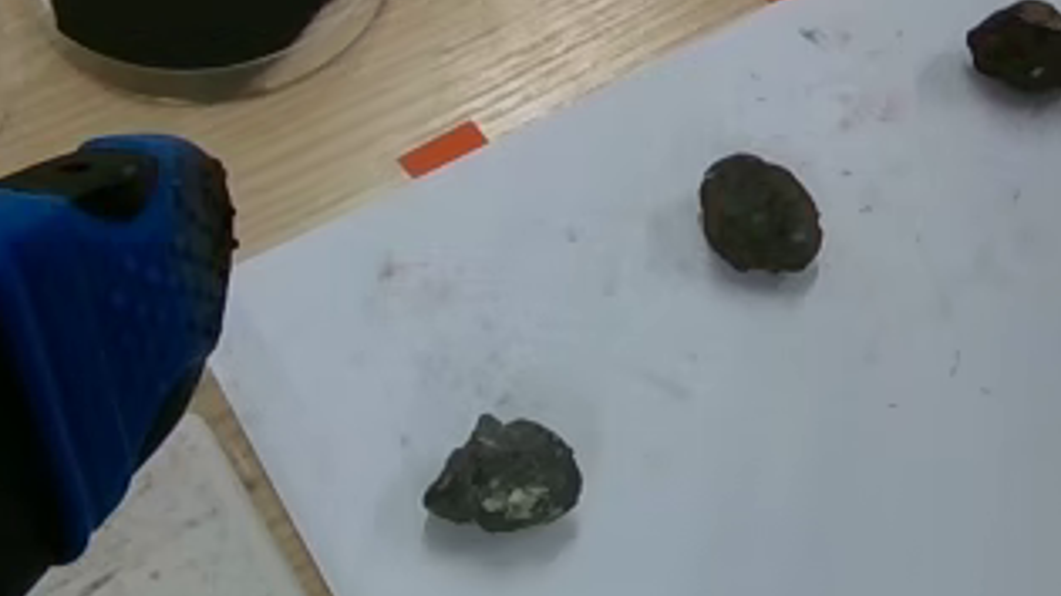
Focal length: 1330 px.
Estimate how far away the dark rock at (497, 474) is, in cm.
24.6
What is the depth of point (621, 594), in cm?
25.8
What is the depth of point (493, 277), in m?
0.290
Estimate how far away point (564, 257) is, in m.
0.294
